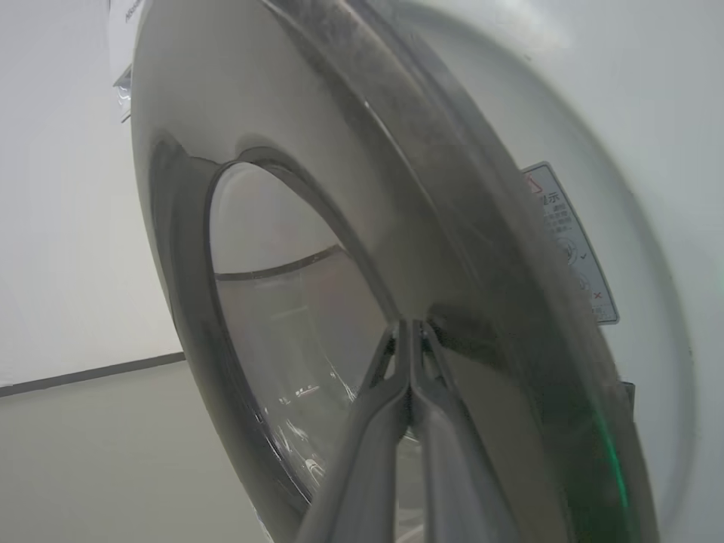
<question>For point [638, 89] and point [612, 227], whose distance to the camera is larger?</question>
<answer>Point [612, 227].</answer>
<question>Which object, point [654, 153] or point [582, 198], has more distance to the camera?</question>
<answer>Point [582, 198].</answer>
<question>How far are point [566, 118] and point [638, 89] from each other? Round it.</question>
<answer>Around 3 cm.</answer>
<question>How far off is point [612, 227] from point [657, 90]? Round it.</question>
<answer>Around 6 cm.</answer>
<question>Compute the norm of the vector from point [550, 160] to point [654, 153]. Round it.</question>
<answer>Around 5 cm.</answer>
